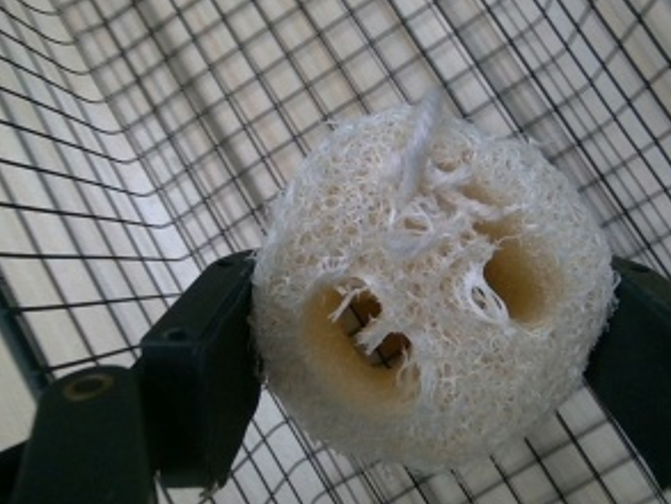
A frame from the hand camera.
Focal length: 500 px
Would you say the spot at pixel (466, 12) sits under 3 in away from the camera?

No.

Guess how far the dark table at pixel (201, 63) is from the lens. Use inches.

The camera can't see the dark table from here.

